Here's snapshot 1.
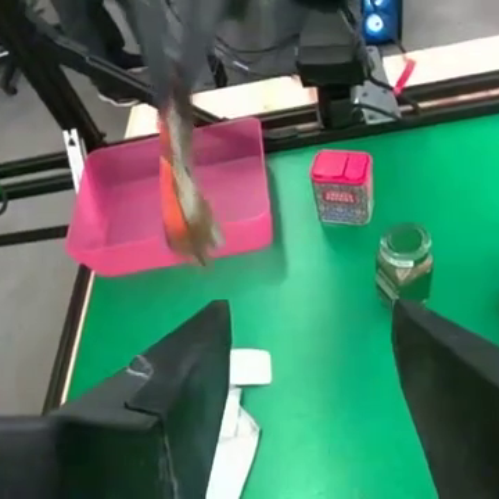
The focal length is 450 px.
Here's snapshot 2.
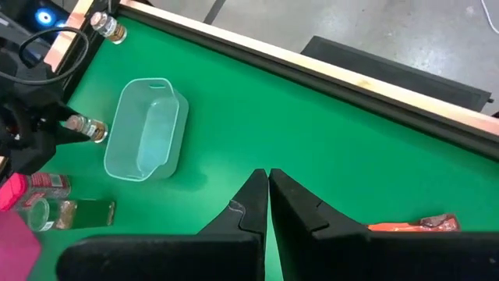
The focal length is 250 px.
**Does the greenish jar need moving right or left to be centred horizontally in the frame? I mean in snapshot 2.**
right

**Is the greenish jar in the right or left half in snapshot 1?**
right

